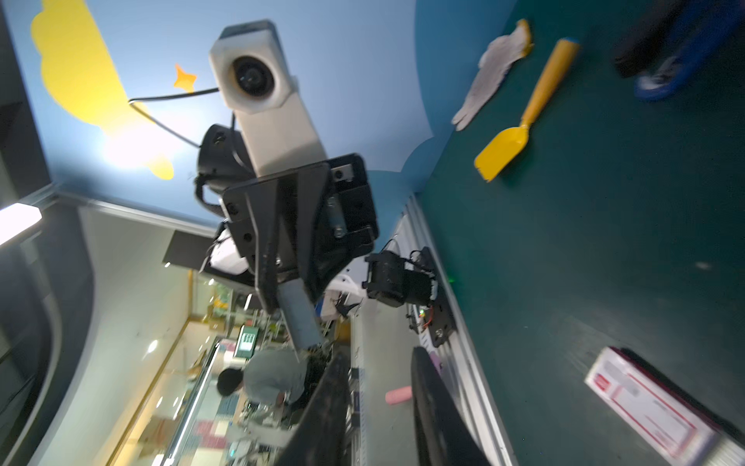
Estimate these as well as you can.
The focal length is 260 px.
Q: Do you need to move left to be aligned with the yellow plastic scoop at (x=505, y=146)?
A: No.
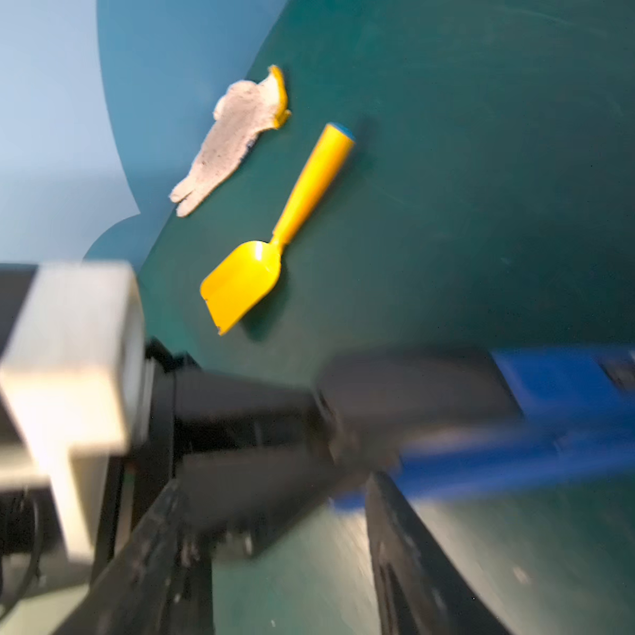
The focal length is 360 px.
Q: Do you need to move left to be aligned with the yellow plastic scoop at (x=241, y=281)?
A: Yes.
